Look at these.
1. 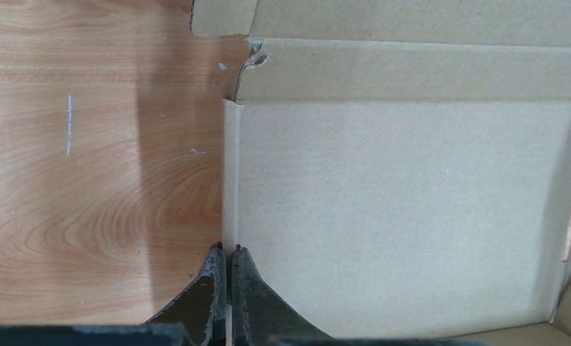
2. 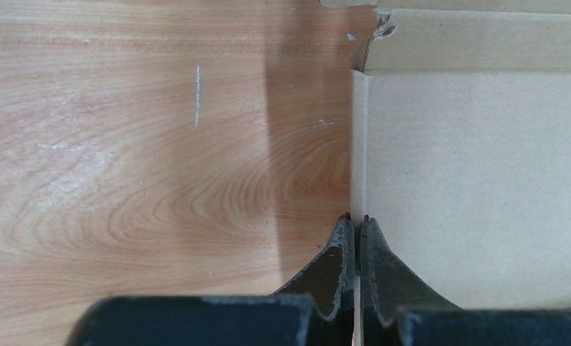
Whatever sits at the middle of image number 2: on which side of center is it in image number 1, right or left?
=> left
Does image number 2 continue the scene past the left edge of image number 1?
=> yes
